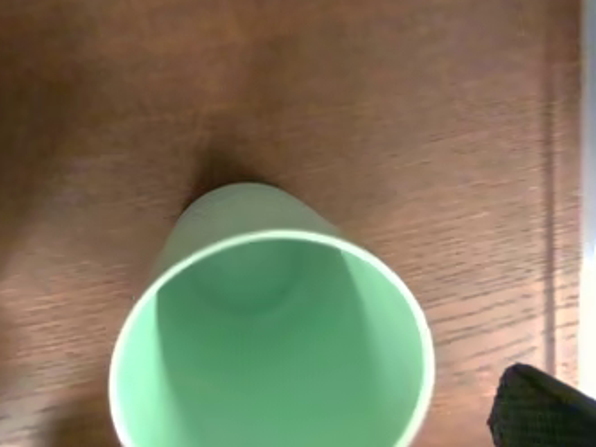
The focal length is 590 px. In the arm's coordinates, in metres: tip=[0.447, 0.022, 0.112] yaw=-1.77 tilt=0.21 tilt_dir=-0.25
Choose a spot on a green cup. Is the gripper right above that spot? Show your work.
Green cup: at (270, 372)
Going straight down, the gripper lands at: (216, 203)
Gap right in the image ≈ 0.018 m
Gap up in the image ≈ -0.048 m
Image right, in the arm's axes = (cos(yaw), sin(yaw)) = (cos(-1.77), sin(-1.77)) = (-0.198, -0.980)
Image up, in the arm's axes = (-sin(yaw), cos(yaw)) = (0.980, -0.198)
Move = gap right × image right + gap up × image up = 0.018 × (-0.198, -0.980) + (-0.048) × (0.980, -0.198) = (-0.051, -0.008) m
Target = tip + move = (0.447, 0.022) + (-0.051, -0.008) = (0.396, 0.014) m
Distance to move = √((-0.051)² + (-0.008)²) = 0.052 m
Lined up (within 0.02 m)? 0.052 ≥ 0.02, so no
